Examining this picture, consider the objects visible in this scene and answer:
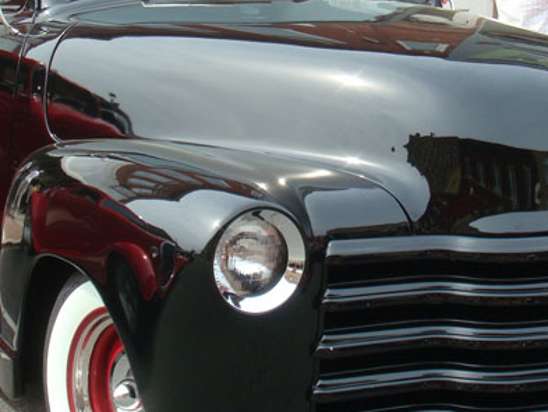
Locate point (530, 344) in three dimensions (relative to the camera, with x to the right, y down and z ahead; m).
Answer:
(0.56, 0.30, 2.63)

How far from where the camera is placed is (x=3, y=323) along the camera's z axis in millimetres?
3267

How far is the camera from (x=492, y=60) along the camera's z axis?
9.85 ft

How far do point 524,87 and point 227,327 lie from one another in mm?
971

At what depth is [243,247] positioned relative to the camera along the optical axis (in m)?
2.57

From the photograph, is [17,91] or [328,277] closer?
[328,277]

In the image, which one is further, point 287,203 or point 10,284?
point 10,284

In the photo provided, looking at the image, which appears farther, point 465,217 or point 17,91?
point 17,91

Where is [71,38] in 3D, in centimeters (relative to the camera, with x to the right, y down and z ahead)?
(-60, -50, 357)

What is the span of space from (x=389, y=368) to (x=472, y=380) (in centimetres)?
18

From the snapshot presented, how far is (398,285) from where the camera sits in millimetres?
2612

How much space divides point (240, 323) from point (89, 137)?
1.07 m

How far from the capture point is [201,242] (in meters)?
2.54

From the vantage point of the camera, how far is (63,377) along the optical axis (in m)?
3.15

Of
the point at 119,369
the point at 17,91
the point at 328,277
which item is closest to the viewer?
the point at 328,277

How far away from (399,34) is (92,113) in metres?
0.90

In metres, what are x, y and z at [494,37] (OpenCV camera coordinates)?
(0.61, -0.47, 3.30)

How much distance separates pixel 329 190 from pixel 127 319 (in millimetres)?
530

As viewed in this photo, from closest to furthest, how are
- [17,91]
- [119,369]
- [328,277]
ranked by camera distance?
1. [328,277]
2. [119,369]
3. [17,91]

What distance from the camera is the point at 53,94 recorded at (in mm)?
3577

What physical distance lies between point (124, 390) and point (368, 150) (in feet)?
2.79

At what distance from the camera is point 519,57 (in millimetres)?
3061

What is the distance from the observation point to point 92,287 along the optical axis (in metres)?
2.94
